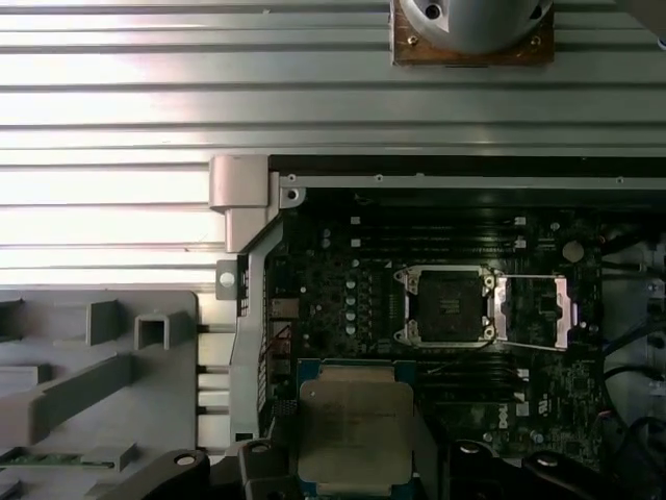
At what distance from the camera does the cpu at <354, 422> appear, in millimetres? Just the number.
152
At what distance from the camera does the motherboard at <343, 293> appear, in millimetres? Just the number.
381
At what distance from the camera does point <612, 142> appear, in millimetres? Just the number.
406
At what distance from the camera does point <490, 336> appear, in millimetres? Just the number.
374
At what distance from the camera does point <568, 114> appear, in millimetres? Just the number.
407
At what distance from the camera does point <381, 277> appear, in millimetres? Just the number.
381
